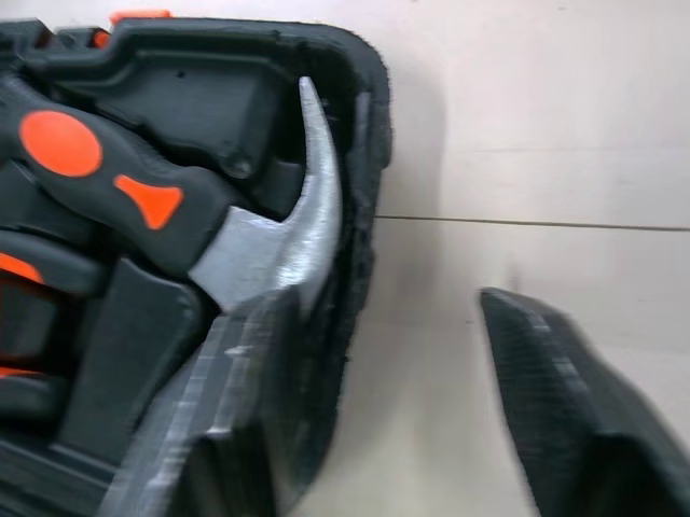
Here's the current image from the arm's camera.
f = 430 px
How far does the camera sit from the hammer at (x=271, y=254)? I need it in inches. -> 4.1 inches.
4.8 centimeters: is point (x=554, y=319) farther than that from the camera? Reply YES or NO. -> YES.
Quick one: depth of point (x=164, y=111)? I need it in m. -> 0.122 meters.
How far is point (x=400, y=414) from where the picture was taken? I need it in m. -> 0.104 meters.
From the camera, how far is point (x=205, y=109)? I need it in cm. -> 11.8 centimeters.
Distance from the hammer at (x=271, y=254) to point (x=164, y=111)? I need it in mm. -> 56 millimeters.
